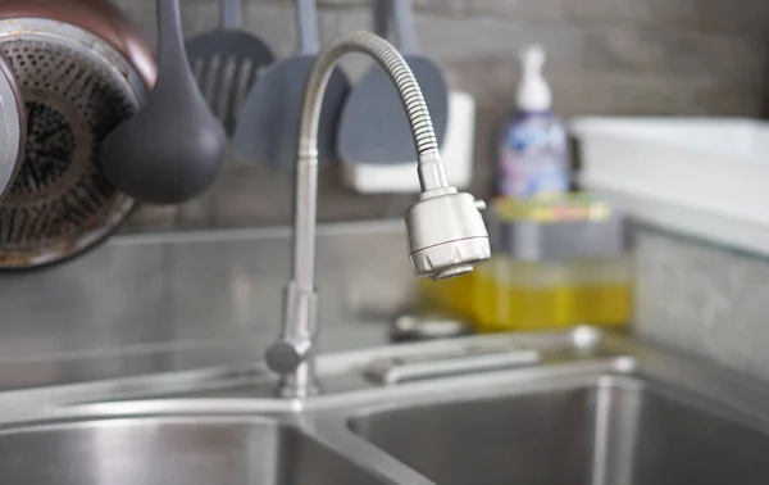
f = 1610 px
How far does the dish soap bottle at pixel 533,139 lie from the point of view of this shot? (Unit: cm) Round it. Number only.
Answer:
151
How far does the faucet spray head at pixel 446,234 lie from the point of view of this shot? (Unit: cm) Round it. Number only.
Answer:
103
How far does the spot at pixel 117,89 lie from the point of view of this shot? (Unit: cm) Round it. Number only.
Answer:
123
How far does the spot at pixel 706,181 lie from the point of view of this shot? (Unit: cm) Round it. Number only.
Answer:
142
How far does the spot at pixel 529,284 lie from the point of view of this shot? (Unit: cm) Round it. Number only.
Answer:
146
How far does the spot at pixel 387,245 lie from the point of view of this shot? (Unit: cm) Round it. Number only.
Answer:
147
How far apart are the spot at pixel 387,245 and the faucet spray head at pixel 446,234 in real space, point to point? (Unit: cm) Round it. Number only.
Answer:
45
